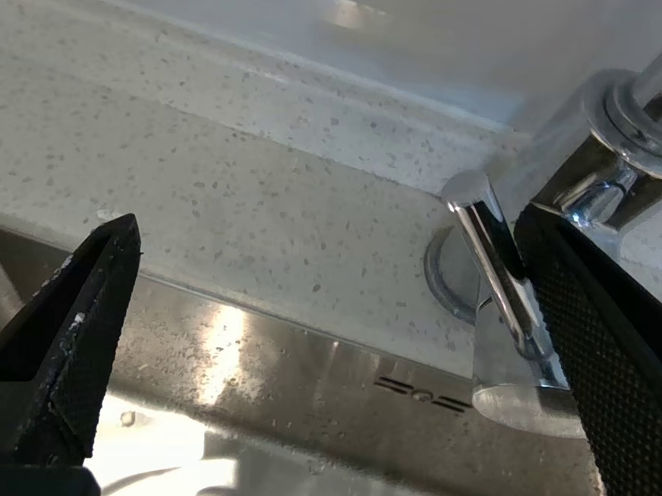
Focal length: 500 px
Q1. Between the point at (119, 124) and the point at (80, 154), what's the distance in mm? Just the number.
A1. 31

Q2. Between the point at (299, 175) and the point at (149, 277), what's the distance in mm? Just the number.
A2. 106

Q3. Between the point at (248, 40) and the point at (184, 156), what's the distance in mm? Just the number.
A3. 78

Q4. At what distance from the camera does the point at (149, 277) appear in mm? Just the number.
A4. 253

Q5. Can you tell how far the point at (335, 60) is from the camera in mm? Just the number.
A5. 259

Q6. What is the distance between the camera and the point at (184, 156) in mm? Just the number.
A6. 291

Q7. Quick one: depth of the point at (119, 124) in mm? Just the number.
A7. 288

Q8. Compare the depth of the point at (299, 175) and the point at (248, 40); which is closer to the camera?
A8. point at (248, 40)

